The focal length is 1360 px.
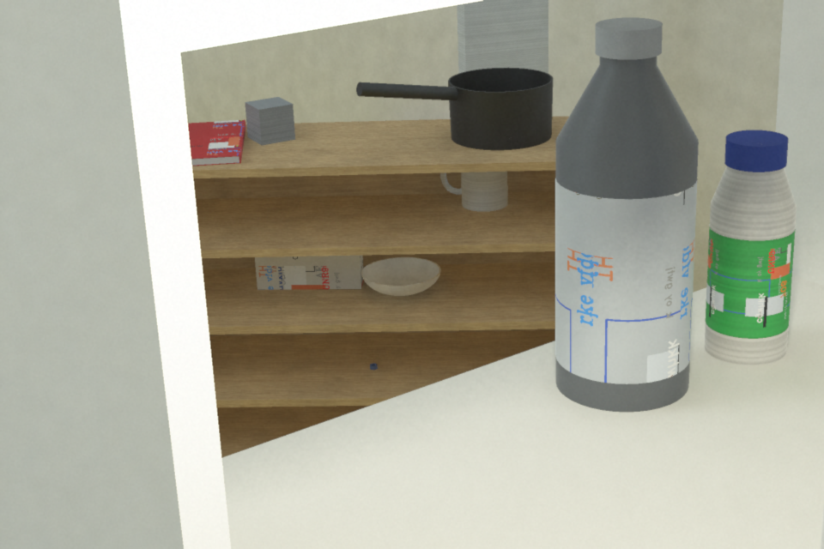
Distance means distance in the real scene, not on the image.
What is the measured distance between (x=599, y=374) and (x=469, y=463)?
0.270 feet

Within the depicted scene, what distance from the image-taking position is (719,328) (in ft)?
2.27

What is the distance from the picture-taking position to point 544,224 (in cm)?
222.2

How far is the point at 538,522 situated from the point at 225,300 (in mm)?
1799

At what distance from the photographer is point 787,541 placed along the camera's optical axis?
542 mm

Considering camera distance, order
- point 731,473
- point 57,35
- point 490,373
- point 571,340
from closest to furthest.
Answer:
point 57,35
point 731,473
point 571,340
point 490,373

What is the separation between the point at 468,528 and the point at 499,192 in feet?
5.75

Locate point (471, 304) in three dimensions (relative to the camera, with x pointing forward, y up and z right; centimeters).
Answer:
(226.5, -4.9, 9.9)

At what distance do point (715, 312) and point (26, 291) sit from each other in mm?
442

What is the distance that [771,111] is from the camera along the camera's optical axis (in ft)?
9.82

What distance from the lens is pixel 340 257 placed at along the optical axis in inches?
91.57

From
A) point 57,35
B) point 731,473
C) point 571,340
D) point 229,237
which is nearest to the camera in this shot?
point 57,35

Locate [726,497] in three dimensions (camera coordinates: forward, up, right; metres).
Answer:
(0.574, -0.094, 0.133)

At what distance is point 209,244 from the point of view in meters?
2.19

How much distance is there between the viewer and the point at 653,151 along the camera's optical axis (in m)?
0.60

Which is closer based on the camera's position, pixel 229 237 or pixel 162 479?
pixel 162 479

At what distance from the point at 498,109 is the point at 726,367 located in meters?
1.47

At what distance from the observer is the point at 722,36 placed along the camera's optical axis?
3.03 meters

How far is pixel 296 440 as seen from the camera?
63.6 cm

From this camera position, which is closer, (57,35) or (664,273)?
(57,35)

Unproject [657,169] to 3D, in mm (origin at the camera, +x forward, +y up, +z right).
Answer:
(607, 47, 110)

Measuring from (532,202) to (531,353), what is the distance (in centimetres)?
163.0

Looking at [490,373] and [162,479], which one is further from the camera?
[490,373]
